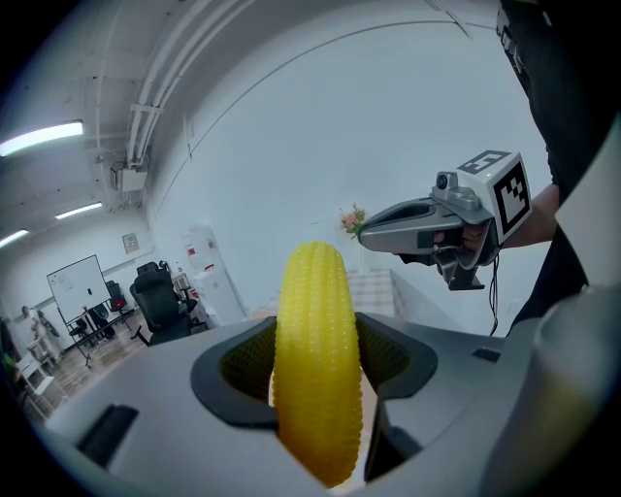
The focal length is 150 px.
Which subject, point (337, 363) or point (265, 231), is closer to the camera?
point (337, 363)

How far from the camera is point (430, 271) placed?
1.968ft

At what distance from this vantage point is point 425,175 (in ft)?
1.728

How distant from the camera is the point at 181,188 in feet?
4.457

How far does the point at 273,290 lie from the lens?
1212mm

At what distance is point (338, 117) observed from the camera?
23.17 inches

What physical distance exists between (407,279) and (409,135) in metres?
0.691

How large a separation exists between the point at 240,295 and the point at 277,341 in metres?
1.710

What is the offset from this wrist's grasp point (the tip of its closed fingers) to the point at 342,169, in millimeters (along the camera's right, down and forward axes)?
(145, -437, 565)

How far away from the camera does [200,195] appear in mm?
1236

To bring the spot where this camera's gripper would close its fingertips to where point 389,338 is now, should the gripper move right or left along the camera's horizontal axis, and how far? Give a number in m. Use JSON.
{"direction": "right", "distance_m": 0.027}

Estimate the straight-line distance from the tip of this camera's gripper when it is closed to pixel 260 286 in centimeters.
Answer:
129.2

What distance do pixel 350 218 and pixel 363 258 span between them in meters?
0.212

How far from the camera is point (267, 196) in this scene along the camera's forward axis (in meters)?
0.916

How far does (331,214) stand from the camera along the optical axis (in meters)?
0.777

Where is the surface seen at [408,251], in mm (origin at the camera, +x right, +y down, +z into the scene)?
(109, 6, 146)

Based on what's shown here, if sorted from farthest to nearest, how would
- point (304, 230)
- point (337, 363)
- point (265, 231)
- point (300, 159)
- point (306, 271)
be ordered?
point (265, 231) > point (304, 230) > point (300, 159) > point (306, 271) > point (337, 363)

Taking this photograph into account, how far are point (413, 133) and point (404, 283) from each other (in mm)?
731

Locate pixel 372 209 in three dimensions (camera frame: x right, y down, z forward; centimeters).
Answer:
(29.7, -18.2, 67.7)

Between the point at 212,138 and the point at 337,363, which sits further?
the point at 212,138

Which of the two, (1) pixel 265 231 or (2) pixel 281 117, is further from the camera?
(1) pixel 265 231

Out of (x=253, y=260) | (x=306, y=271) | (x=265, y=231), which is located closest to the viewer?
(x=306, y=271)

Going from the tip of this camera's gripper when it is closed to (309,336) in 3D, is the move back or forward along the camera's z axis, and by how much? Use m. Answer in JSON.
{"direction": "back", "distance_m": 0.037}

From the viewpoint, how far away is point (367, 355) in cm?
7.1

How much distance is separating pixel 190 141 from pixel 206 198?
0.660 meters

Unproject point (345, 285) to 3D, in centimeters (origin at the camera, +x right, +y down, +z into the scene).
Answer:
(2.4, 2.7, 9.6)

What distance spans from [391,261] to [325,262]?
70.5 centimetres
